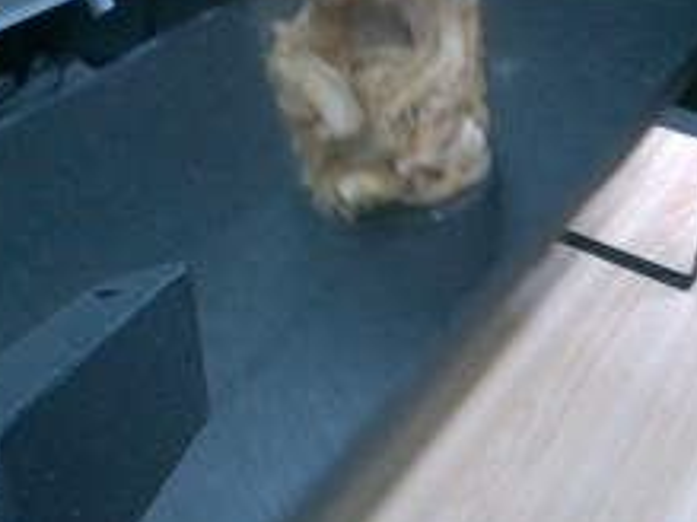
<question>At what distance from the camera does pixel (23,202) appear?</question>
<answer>27.4 cm</answer>
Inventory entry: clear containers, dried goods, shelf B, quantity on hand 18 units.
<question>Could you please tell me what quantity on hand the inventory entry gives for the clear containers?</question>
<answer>The inventory entry gives a quantity on hand of 18 units.</answer>
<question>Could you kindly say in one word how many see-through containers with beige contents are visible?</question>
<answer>One</answer>
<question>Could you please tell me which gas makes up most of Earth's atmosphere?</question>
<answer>Nitrogen</answer>
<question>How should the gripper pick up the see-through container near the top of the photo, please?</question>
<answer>Grip it gently around its sides and keep it upright so that its contents don't spill.</answer>
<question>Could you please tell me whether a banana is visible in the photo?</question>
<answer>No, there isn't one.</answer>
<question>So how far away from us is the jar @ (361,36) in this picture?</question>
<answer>18.6 cm</answer>
